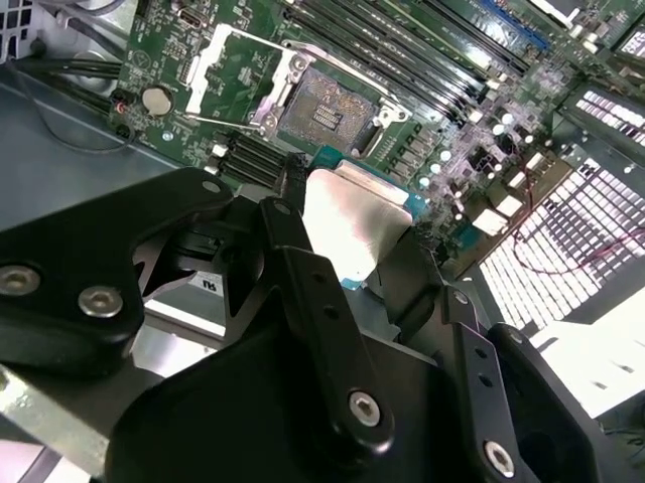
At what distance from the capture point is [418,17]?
0.836ft

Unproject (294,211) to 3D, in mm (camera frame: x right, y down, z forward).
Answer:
(-7, -8, 111)

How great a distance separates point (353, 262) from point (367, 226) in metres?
0.02

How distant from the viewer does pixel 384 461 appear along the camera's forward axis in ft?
0.20

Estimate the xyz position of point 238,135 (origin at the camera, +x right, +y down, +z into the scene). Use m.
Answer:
(-0.062, -0.079, 0.303)

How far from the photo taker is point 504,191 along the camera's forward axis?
1.003 feet

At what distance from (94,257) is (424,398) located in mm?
67

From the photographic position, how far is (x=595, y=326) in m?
0.20

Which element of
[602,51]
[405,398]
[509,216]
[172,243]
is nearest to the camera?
[405,398]

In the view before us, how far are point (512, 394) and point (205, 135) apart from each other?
10.79 inches

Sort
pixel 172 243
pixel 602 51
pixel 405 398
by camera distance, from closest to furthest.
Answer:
pixel 405 398 → pixel 172 243 → pixel 602 51

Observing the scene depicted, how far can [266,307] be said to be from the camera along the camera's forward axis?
0.09 meters

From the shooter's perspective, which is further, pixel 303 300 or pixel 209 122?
pixel 209 122

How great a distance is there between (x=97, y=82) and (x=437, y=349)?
1.044 feet

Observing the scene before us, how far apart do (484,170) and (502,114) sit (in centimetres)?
4.5

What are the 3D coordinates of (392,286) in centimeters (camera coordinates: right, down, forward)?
(2.6, 1.7, 14.5)

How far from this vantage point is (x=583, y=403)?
524mm

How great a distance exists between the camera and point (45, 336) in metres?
0.06

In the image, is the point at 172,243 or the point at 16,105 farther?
the point at 16,105

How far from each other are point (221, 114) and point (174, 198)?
0.22 metres

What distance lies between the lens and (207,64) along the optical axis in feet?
0.76

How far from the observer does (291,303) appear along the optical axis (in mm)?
79

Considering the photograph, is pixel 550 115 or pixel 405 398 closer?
pixel 405 398
